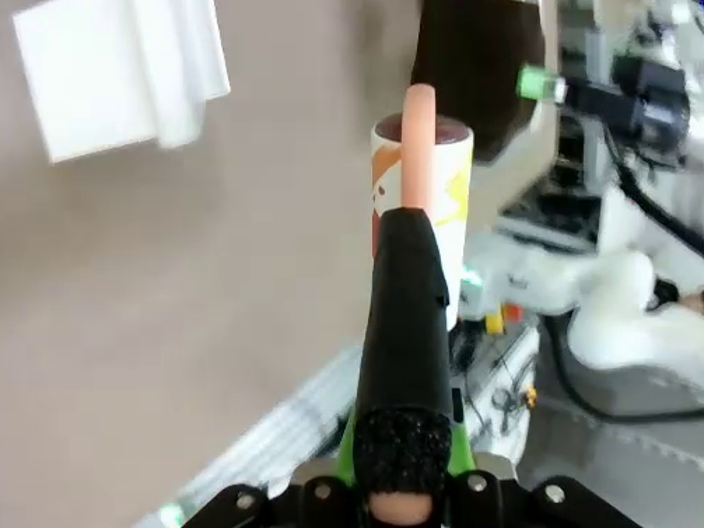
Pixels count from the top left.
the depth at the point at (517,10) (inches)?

15.2 inches.

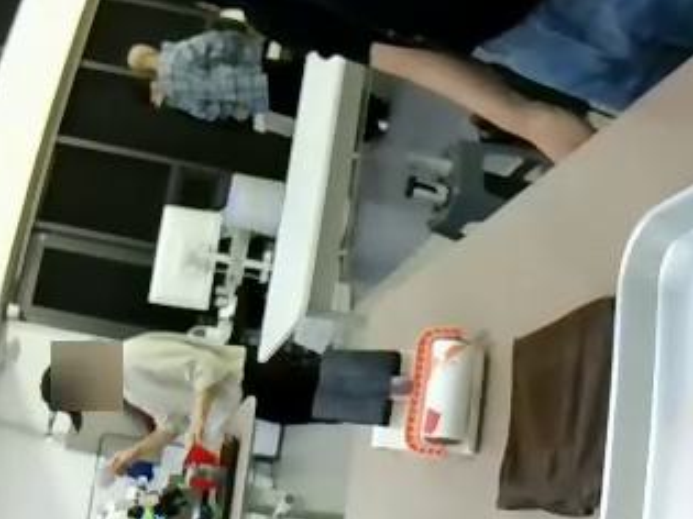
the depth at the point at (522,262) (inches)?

31.4 inches.

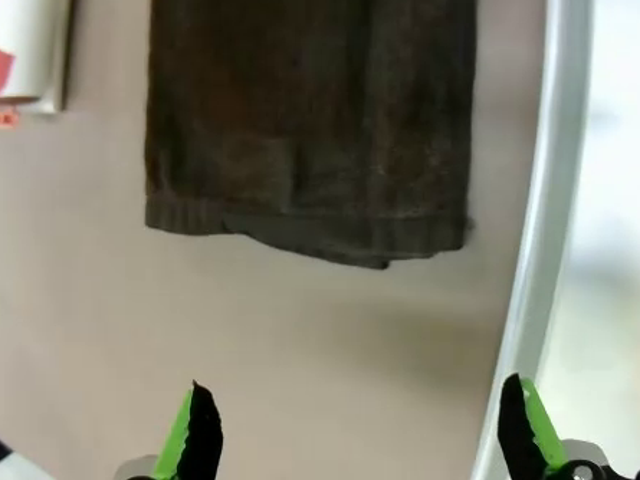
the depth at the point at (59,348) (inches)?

14.1 inches.

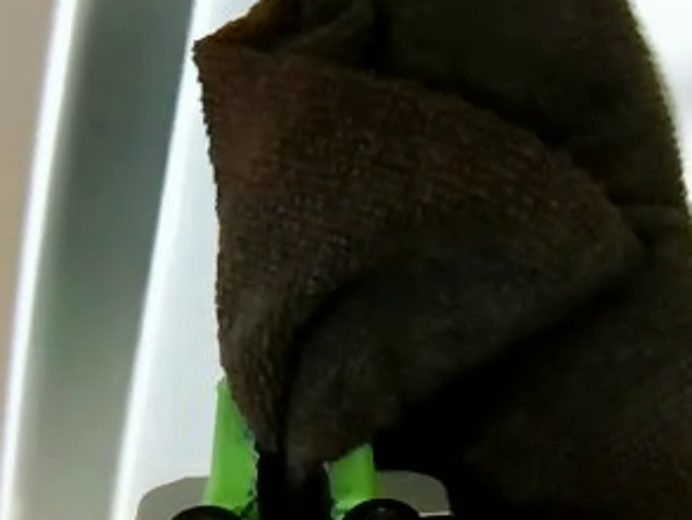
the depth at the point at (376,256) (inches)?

4.5 inches.

